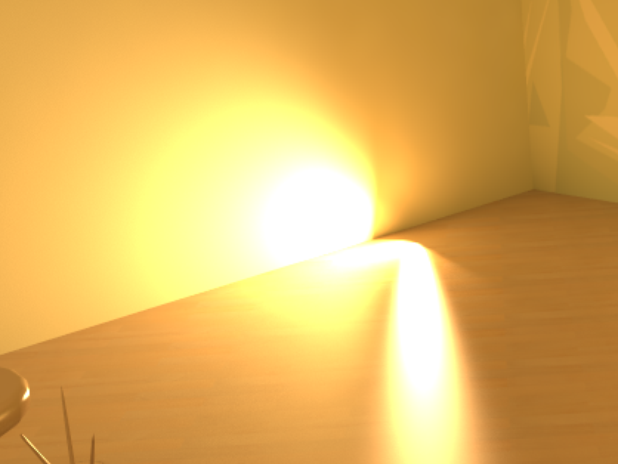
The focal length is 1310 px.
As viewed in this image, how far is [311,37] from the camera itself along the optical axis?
4618mm

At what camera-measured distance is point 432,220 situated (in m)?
5.09

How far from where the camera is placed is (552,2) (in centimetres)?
510

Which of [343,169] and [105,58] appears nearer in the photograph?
[105,58]

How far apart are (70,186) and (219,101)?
59cm

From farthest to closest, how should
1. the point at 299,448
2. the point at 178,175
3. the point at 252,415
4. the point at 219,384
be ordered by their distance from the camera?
the point at 178,175 > the point at 219,384 > the point at 252,415 > the point at 299,448

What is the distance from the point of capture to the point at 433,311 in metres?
4.03

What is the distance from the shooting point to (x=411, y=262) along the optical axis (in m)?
4.57

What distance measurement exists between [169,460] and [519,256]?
5.73ft

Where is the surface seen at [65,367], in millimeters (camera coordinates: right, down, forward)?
(-695, 389, 3914)

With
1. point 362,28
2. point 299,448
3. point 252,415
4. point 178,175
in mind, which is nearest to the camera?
point 299,448

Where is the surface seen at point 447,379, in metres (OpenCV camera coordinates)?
(0.37, 0.39, 3.48)

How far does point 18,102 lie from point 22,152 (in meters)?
0.15

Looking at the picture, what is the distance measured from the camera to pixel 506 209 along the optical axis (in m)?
5.16

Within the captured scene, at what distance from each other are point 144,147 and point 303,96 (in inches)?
25.6

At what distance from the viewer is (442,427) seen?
125 inches

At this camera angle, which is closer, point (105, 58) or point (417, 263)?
point (105, 58)

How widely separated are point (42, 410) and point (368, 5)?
1.96m

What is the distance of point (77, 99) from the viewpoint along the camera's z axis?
4.12 m

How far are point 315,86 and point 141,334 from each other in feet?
3.68

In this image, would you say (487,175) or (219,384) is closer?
(219,384)

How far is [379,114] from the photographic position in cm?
486

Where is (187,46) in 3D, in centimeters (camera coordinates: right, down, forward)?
(-39, -60, 432)
